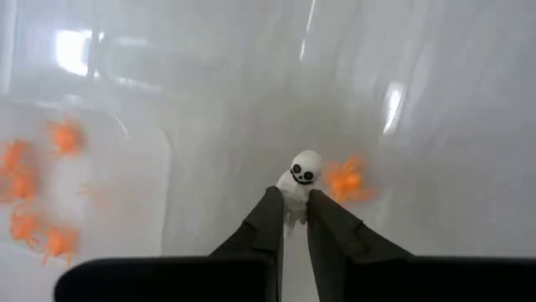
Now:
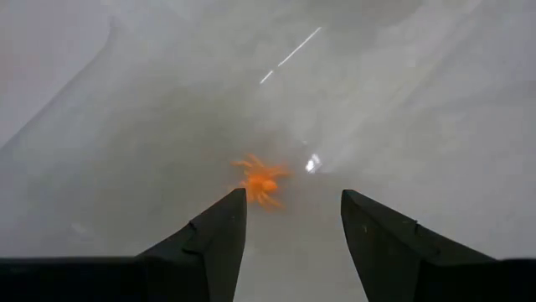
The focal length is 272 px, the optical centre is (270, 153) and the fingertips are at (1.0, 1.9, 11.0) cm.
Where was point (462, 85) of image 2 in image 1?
out of view
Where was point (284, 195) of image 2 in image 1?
[371, 179]
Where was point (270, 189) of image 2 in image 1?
[355, 182]
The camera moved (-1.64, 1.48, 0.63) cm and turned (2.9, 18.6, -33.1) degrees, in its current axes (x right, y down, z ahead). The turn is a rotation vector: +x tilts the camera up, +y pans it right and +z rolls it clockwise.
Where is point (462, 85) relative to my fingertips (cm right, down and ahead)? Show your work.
Same point in image 1: out of view, so can't triangulate
Estimated depth ≈ 16.0 cm
Right of the camera ≈ 11.5 cm
Down from the camera ≈ -4.0 cm
Offset = (right, down, depth) - fingertips = (11.5, -4.0, 16.0) - (1.0, 1.9, 11.0) = (10.5, -5.9, 5.0) cm
Between the fingers? no
